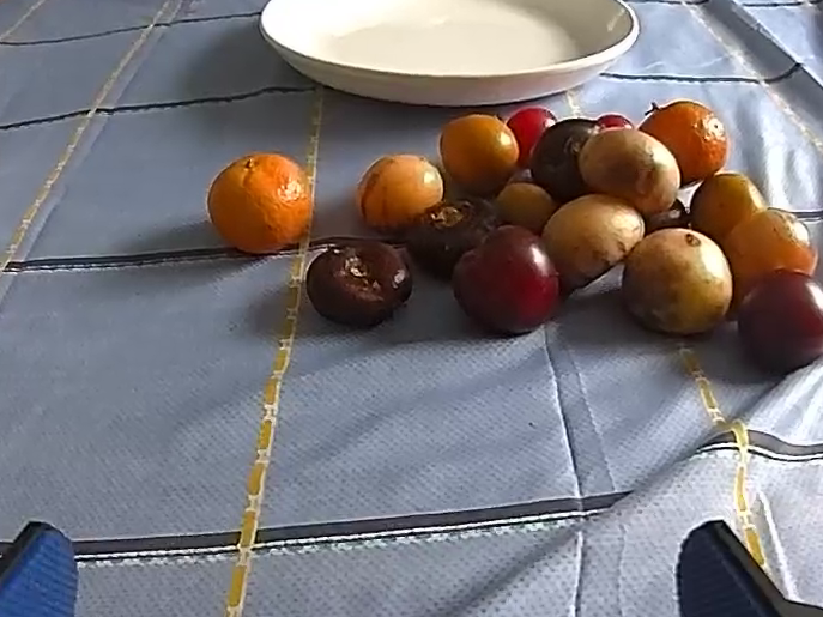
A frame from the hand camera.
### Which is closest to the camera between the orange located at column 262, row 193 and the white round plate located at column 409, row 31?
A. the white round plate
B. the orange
B.

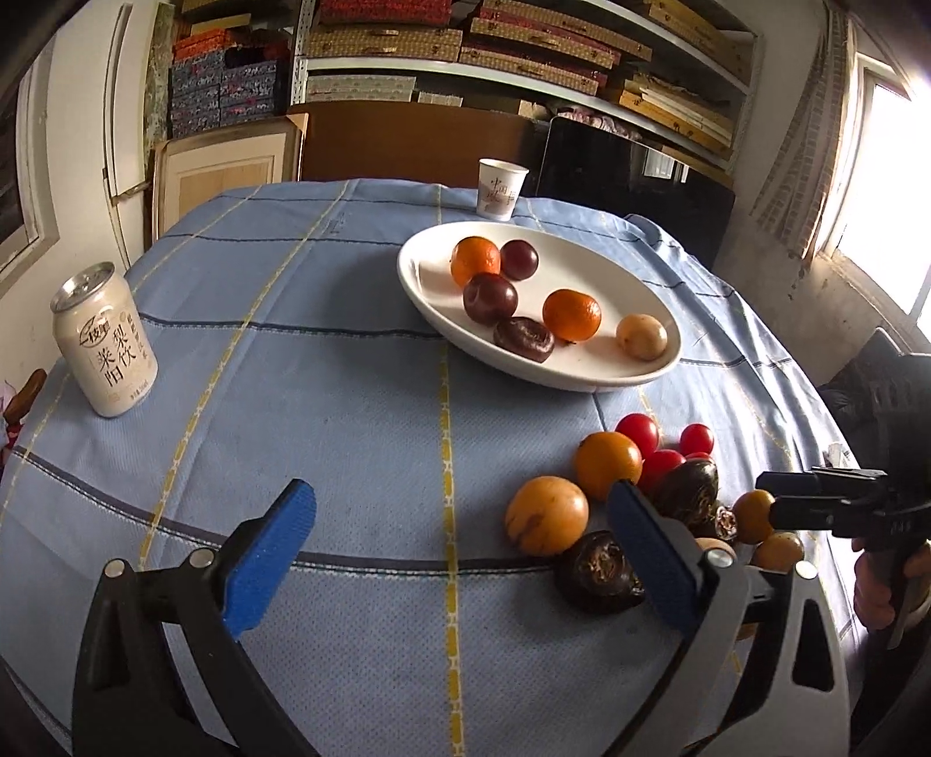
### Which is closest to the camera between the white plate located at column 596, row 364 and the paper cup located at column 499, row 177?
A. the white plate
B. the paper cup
A.

